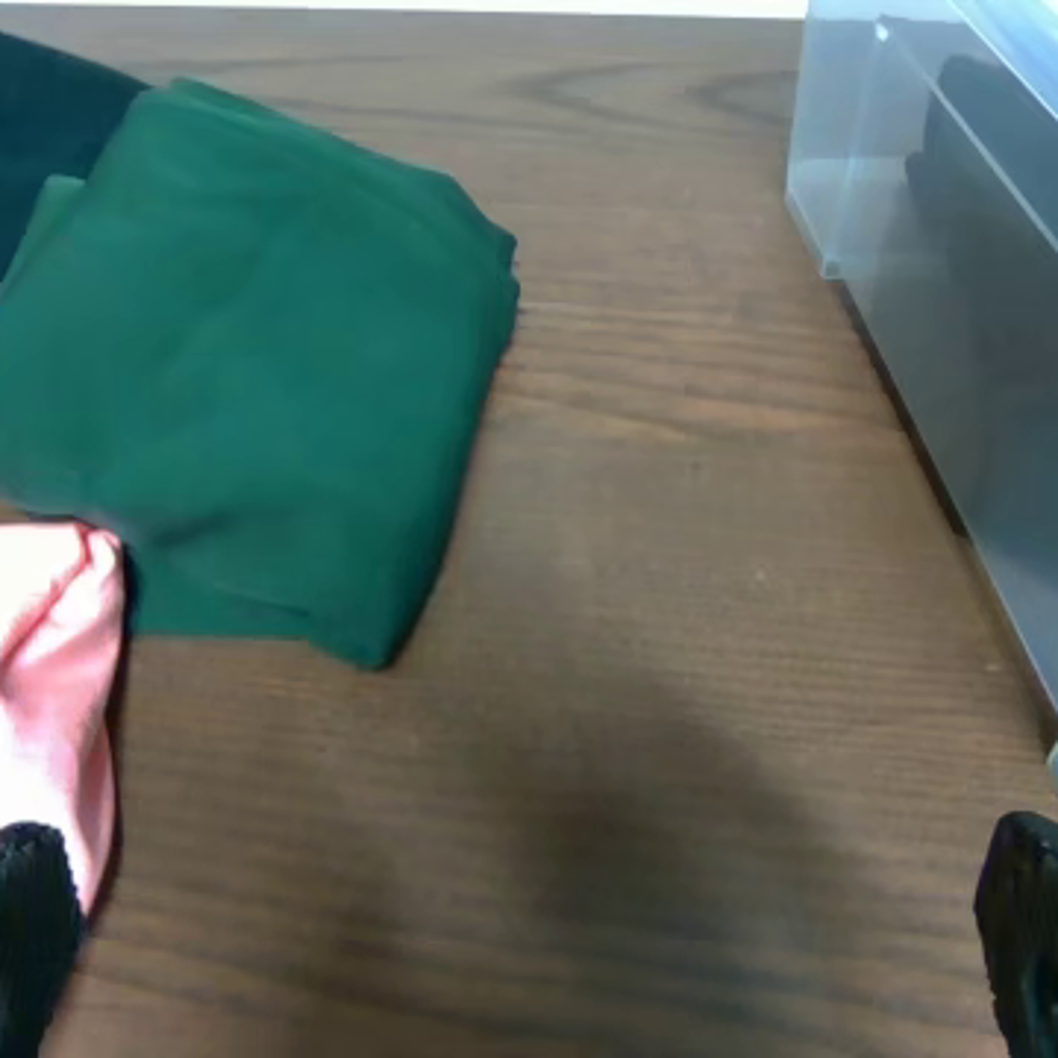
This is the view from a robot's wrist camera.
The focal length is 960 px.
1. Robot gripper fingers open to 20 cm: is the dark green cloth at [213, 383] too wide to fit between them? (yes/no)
No.
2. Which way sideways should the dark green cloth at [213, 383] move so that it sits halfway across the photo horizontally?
Right.
